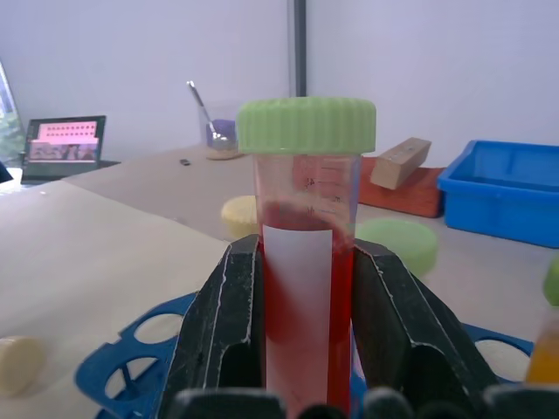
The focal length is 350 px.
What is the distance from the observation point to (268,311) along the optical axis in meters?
0.086

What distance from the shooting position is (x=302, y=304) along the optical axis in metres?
0.081

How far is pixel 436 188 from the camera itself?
415 mm

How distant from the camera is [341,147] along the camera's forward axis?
0.071m

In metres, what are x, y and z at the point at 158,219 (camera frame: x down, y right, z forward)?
(0.013, -0.152, 0.447)

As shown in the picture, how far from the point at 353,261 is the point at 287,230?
0.022 m

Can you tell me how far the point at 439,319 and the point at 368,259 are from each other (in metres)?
0.022

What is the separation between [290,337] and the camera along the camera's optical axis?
8.4 cm

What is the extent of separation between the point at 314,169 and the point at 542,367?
129 millimetres

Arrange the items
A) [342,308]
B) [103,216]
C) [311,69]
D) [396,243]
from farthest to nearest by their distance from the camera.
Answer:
[311,69], [103,216], [396,243], [342,308]

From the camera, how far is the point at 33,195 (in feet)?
1.828

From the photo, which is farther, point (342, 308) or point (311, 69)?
point (311, 69)

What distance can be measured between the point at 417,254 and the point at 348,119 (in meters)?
0.088

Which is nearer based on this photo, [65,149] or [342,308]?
[342,308]

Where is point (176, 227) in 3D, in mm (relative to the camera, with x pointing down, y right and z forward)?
(22, -121, 421)

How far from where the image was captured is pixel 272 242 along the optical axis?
0.081 m

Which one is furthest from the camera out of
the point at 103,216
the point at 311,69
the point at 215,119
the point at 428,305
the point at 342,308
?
the point at 311,69

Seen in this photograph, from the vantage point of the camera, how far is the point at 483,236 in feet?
1.217

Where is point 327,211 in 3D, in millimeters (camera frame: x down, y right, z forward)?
(1, 11, 76)

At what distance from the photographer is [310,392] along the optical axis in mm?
87

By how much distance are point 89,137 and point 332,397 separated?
1.228 metres

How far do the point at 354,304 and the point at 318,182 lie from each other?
34mm

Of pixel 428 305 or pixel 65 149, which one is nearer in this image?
pixel 428 305
